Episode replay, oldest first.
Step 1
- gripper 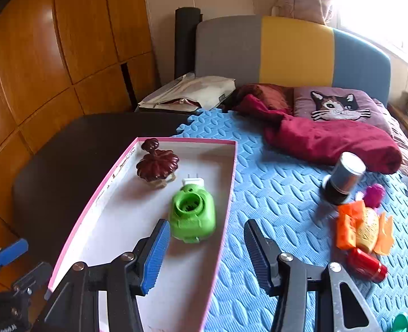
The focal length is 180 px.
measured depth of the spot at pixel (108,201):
23.9 centimeters
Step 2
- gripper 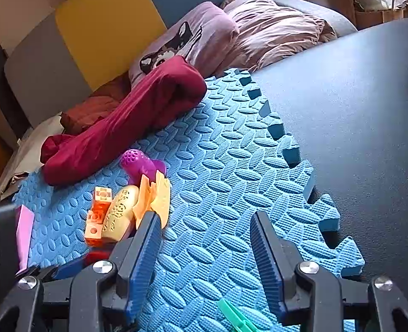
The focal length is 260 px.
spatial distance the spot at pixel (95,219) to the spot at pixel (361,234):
26.9 centimeters
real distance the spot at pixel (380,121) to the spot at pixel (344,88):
8.1 centimeters
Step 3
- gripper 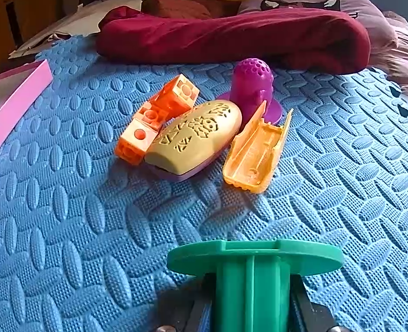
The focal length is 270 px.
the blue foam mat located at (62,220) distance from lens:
15.2 centimeters
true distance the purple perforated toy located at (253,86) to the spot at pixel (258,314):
15.3 centimeters
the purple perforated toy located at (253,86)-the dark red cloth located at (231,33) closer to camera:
the purple perforated toy
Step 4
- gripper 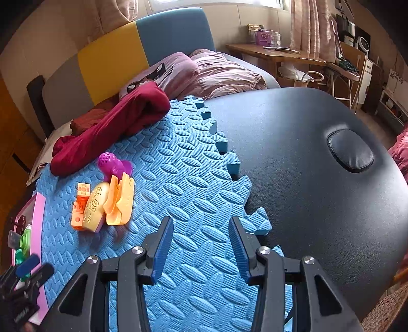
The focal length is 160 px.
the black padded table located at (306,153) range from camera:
21.1 centimeters
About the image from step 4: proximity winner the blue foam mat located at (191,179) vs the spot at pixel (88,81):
the blue foam mat located at (191,179)
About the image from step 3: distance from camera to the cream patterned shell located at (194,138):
15.2 centimeters
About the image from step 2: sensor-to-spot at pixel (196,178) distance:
28.6 centimeters
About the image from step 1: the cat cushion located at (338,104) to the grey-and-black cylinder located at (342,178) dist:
52.7 centimeters
